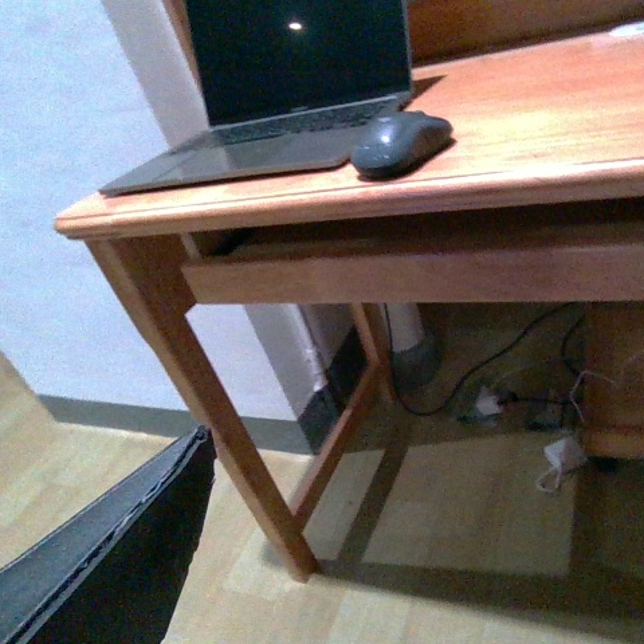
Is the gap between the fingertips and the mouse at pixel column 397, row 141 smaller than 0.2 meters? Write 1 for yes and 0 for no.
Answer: 0
